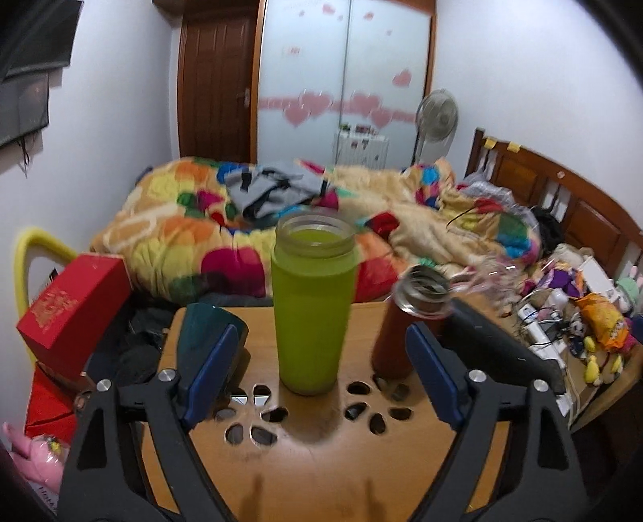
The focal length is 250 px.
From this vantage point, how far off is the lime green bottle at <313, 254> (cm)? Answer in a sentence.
In camera coordinates, the lime green bottle at <313, 254> has a depth of 14.5 centimetres.
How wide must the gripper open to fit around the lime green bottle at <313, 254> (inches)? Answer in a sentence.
To fit around the lime green bottle at <313, 254>, the fingers should spread 2.1 inches.
